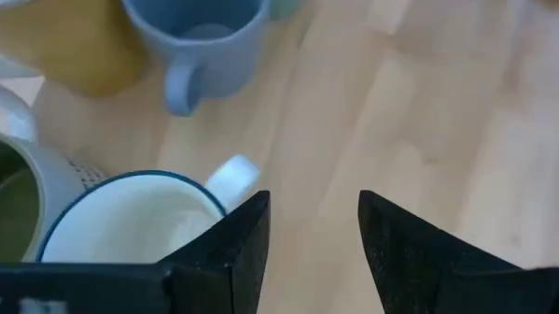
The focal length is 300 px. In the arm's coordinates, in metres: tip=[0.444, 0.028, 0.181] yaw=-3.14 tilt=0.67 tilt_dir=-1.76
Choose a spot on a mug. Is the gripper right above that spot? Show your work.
Mug: pixel (199, 16)
Where the gripper would land: (267, 227)
Gap right in the picture ≈ -0.069 m
Gap up in the picture ≈ 0.169 m
Picture right, in the arm's axes = (cos(yaw), sin(yaw)) = (cos(-3.14), sin(-3.14)) = (-1.000, -0.002)
Picture up, in the arm's axes = (-sin(yaw), cos(yaw)) = (0.002, -1.000)
Move = gap right · picture right + gap up · picture up = -0.069 · (-1.000, -0.002) + 0.169 · (0.002, -1.000) = (0.069, -0.169) m
Target = tip + move = (0.444, 0.028) + (0.069, -0.169) = (0.513, -0.141) m
Length of the move = √(0.069² + (-0.169)²) = 0.183 m
Lined up (within 0.02 m)? 0.183 ≥ 0.02, so no
